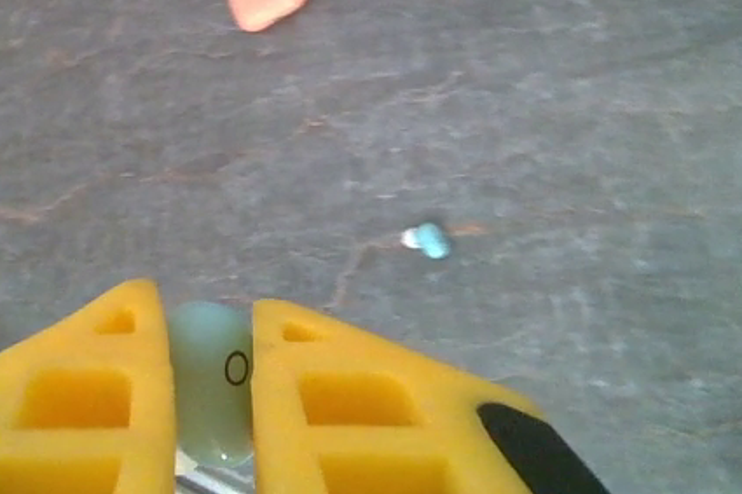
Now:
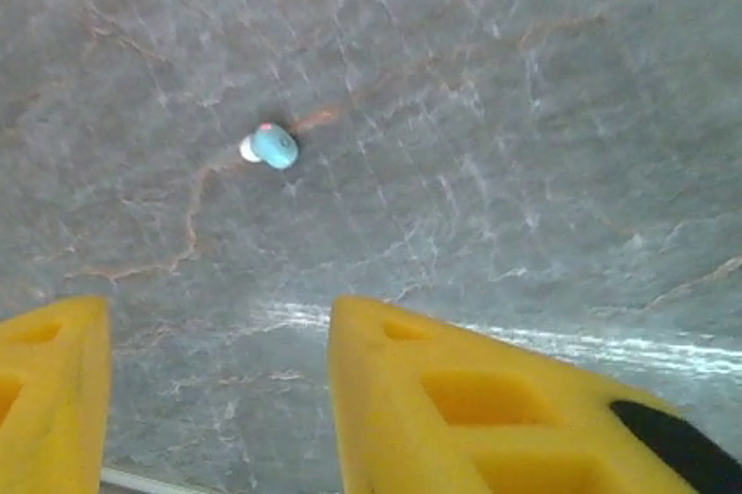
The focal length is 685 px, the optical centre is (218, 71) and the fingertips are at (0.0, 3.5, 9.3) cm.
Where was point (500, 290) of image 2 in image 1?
[582, 393]
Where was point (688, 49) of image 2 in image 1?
out of view
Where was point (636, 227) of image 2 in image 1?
[697, 372]
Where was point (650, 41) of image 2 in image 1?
[734, 241]
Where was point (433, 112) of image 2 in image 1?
[559, 249]
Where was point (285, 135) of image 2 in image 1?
[442, 234]
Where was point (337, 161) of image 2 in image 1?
[475, 265]
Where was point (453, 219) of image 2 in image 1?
[557, 330]
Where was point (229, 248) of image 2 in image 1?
[369, 309]
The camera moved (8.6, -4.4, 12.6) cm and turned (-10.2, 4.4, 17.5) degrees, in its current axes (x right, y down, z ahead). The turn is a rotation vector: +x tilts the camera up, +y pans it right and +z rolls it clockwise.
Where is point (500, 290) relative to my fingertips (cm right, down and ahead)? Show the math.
Match in image 1: (582, 393)
Lens distortion: small
Corrected for the turn = (582, 393) rotated by (10.2, -4.4, -17.5) degrees = (556, 144)
Parallax in y = 144 - 290 = -146 px
Pixels from centre = 144 - 71 = 73 px
Depth = (focal length · move down - pixels from centre · move ahead) / parallax = (685 · (-4.4) - 73 · 12.6) / (-146) = (-3014 - 919.8) / (-146) = -3933.8 / (-146) = 26.9 cm
Right of the camera ≈ 11.2 cm
Down from the camera ≈ 8.7 cm
Offset = (right, down, depth) - fingertips = (11.2, 8.7, 26.9) - (0.0, 3.5, 9.3) = (11.2, 5.2, 17.6) cm
Between the fingers? no
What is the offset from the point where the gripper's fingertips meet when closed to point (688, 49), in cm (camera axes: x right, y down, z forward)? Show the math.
Match in image 1: out of view, so can't triangulate
Depth by eye ≈ 23.3 cm
Right of the camera ≈ 16.2 cm
Down from the camera ≈ -0.7 cm
Offset = (right, down, depth) - fingertips = (16.2, -0.7, 23.3) - (0.0, 3.5, 9.3) = (16.2, -4.2, 14.0) cm
Between the fingers? no
